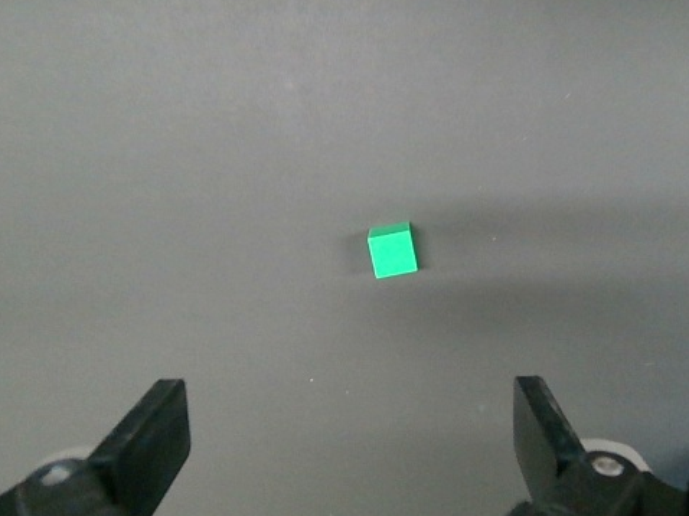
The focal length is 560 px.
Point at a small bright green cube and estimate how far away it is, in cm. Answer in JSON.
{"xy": [391, 247], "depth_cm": 45.8}
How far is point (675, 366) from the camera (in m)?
0.51
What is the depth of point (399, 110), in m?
0.47
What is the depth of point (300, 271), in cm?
49.8
